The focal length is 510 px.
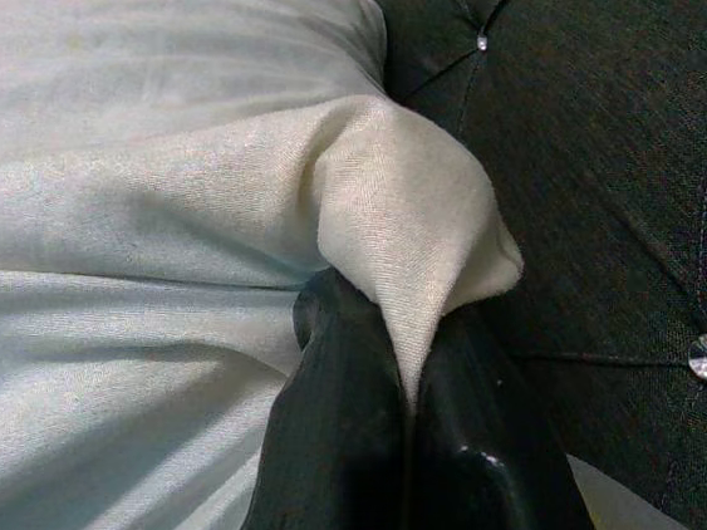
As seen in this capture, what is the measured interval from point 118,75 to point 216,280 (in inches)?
3.31

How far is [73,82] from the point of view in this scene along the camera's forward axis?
0.138 meters

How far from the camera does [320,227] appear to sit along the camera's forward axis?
8.6cm

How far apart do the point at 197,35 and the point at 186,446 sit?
0.142 m

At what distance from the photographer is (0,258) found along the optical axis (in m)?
0.097

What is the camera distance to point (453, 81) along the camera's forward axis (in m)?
0.369

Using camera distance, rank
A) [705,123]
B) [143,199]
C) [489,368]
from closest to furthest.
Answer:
[489,368] → [143,199] → [705,123]

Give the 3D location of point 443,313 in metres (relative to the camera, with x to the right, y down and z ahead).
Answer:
(0.012, 0.006, 0.068)

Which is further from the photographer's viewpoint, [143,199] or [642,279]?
[642,279]

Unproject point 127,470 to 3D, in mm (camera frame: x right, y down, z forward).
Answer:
(-43, 39, 97)

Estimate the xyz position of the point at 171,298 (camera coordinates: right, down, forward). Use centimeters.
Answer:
(-3.5, 0.6, 9.8)

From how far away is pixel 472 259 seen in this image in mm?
73

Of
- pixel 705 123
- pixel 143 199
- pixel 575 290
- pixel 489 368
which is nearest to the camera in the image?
pixel 489 368

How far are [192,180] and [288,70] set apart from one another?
106 mm

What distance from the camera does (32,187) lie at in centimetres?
9.3

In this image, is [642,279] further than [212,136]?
Yes

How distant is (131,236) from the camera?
92 millimetres

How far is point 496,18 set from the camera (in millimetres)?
324

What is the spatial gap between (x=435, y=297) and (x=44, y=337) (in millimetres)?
76

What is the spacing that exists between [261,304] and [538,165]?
0.228 m

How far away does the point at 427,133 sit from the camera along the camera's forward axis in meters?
0.087

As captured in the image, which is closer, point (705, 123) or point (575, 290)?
point (705, 123)

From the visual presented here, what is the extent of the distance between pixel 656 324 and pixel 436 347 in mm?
191
